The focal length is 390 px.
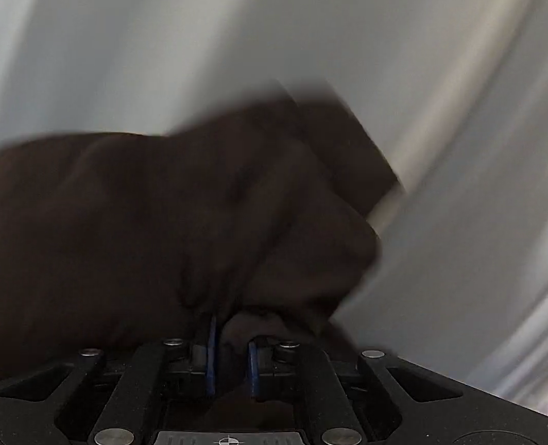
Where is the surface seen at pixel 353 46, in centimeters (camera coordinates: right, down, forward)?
(7.6, -16.1, 32.5)

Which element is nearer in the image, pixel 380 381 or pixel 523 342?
pixel 380 381

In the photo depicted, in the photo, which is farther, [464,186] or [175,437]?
[464,186]

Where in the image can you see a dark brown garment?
(134,233)

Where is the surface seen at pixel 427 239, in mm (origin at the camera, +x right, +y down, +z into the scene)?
(190, 20, 449)

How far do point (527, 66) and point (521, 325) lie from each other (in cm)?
46.4

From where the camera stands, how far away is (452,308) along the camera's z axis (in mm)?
525

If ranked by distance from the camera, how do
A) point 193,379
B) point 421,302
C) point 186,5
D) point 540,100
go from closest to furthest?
point 193,379 < point 186,5 < point 540,100 < point 421,302

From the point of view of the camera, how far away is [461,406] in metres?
0.07

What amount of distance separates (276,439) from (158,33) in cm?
35.4

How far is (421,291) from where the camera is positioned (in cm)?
49.4

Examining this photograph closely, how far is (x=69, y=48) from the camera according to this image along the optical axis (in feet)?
1.06

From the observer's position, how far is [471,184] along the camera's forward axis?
417 millimetres

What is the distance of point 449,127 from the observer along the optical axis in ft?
1.17

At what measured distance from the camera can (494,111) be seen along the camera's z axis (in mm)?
374

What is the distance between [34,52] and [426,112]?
1.326 feet

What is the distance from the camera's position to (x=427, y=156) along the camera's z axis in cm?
36.6

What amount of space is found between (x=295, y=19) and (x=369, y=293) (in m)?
0.33
